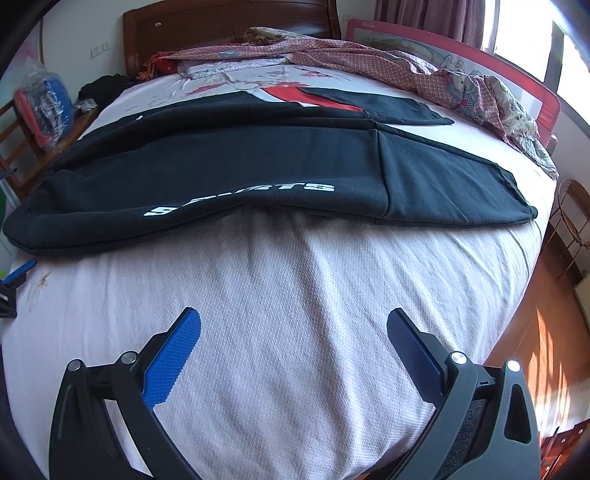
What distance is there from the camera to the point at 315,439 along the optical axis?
3.53 inches

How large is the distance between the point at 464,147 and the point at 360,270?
0.401 metres

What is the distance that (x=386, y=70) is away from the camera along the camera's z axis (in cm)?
58.3

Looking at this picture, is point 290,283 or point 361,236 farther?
point 361,236

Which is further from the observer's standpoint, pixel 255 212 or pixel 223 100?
pixel 223 100

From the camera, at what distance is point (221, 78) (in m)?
0.558

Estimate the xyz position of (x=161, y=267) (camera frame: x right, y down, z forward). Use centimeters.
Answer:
(-9.8, 1.5, 14.6)

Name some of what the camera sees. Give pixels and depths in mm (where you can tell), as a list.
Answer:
- wooden headboard [229, 21]
- bed [295, 313]: 134 mm

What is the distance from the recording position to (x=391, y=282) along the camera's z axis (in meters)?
0.149

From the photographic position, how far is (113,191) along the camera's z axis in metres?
0.185

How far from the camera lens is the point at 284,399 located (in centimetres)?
10.4

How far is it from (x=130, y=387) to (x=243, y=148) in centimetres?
24.2

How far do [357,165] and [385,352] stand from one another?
177 mm

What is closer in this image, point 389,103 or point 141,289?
point 141,289

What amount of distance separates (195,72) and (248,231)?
934 millimetres

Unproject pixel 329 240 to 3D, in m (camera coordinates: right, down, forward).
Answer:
(0.025, -0.005, 0.168)

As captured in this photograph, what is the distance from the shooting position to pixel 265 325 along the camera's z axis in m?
0.129

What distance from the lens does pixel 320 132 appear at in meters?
0.264
